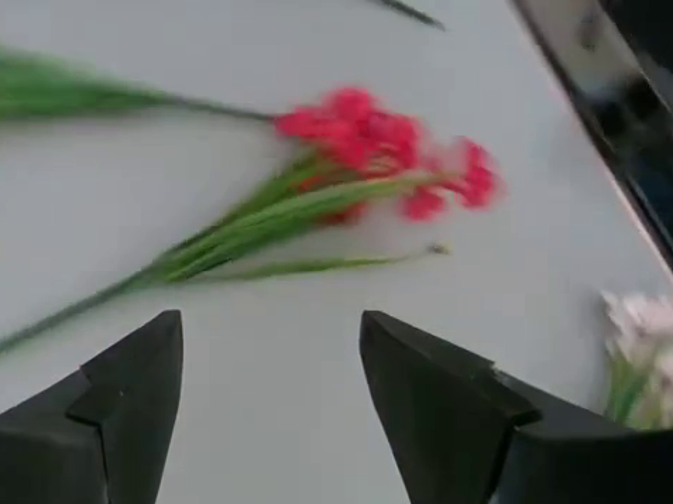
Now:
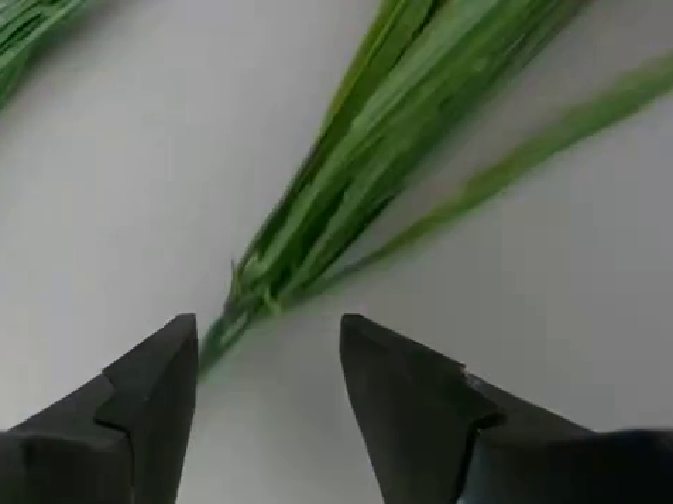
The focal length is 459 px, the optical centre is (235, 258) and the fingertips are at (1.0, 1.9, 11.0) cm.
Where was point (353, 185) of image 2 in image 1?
[221, 245]
